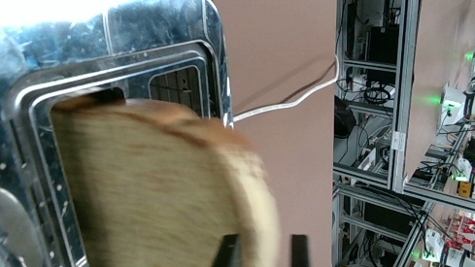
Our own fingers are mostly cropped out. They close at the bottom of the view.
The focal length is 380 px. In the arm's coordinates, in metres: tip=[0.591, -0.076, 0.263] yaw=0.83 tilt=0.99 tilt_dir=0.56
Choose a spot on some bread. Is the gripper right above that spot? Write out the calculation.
Bread: at (153, 194)
Where the gripper would land: (266, 254)
Error right in the picture ≈ -0.013 m
Error up in the picture ≈ 0.019 m
Picture right, in the arm's axes = (cos(yaw), sin(yaw)) = (cos(0.83), sin(0.83)) = (0.675, 0.738)
Picture up, in the arm's axes = (-sin(yaw), cos(yaw)) = (-0.738, 0.675)
Move = error right × picture right + error up × picture up = -0.013 × (0.675, 0.738) + 0.019 × (-0.738, 0.675) = (-0.023, 0.003) m
Goal = tip + move = (0.591, -0.076) + (-0.023, 0.003) = (0.568, -0.073) m
Distance to move = √((-0.023)² + 0.003²) = 0.023 m
Lined up (within 0.02 m)? 0.023 ≥ 0.02, so no
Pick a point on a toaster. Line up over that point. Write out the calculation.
Toaster: at (124, 11)
Where the gripper would land: (266, 254)
Error right in the picture ≈ 0.007 m (as if seen from straight overhead; perspective puts the point's pixel left of the landing spot)
Error up in the picture ≈ 0.100 m
Picture right, in the arm's axes = (cos(yaw), sin(yaw)) = (cos(0.83), sin(0.83)) = (0.675, 0.738)
Picture up, in the arm's axes = (-sin(yaw), cos(yaw)) = (-0.738, 0.675)
Move = error right × picture right + error up × picture up = 0.007 × (0.675, 0.738) + 0.100 × (-0.738, 0.675) = (-0.069, 0.073) m
Goal = tip + move = (0.591, -0.076) + (-0.069, 0.073) = (0.522, -0.003) m
Distance to move = √((-0.069)² + 0.073²) = 0.100 m
Already lined up (within 0.02 m)? 0.100 ≥ 0.02, so no
